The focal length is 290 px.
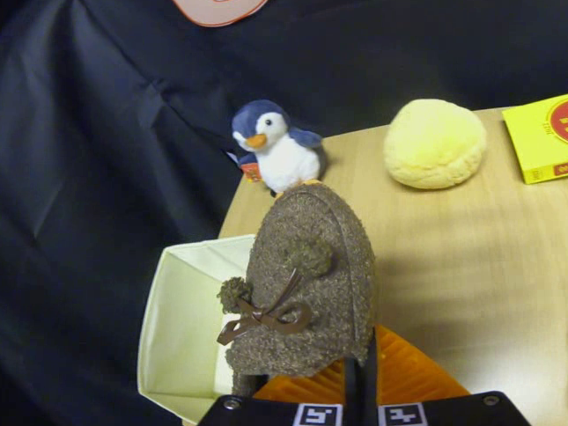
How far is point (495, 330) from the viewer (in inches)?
10.10

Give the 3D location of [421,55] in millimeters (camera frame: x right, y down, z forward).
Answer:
(266, -394, 479)

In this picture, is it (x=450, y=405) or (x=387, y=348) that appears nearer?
(x=450, y=405)

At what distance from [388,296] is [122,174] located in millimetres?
870

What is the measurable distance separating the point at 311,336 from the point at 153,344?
34.4 centimetres

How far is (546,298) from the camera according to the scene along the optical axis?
23.4cm

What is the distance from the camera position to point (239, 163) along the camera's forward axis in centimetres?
59.6

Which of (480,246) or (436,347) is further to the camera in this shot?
(480,246)

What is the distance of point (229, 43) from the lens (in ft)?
2.078

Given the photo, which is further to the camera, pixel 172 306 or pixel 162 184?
pixel 162 184

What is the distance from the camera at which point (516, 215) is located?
0.322 metres

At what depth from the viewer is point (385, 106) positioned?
648 millimetres

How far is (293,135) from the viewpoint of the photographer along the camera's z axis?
0.516 metres

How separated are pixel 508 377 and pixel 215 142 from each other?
1.047 metres

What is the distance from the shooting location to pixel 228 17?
551 mm

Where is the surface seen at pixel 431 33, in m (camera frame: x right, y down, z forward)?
(0.268, -0.427, 0.424)

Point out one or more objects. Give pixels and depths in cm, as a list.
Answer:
- plush penguin [277, 145]: 51.7 cm
- round yellow cushion-like ball [436, 143]: 35.7 cm

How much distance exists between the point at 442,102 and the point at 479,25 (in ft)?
0.801
